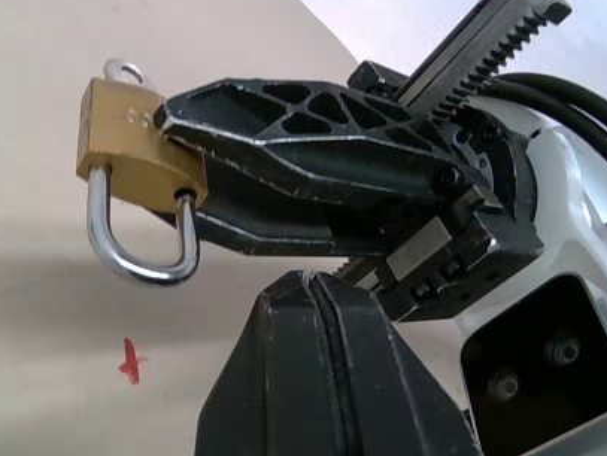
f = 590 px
Give me the depth of the spot at (139,140). Measure in cm.
Answer:
The spot at (139,140) lies at roughly 10.2 cm from the camera.
Give me the depth of the spot at (555,215). Measure in cm.
Answer:
The spot at (555,215) lies at roughly 14.2 cm from the camera.
Give me the depth of the spot at (63,318). Measure in cm.
Answer:
The spot at (63,318) lies at roughly 17.3 cm from the camera.
Give me the depth of the spot at (355,437). Measure in cm.
Answer:
The spot at (355,437) lies at roughly 6.2 cm from the camera.
Give me the depth of the spot at (443,67). Measure in cm.
Answer:
The spot at (443,67) lies at roughly 14.5 cm from the camera.
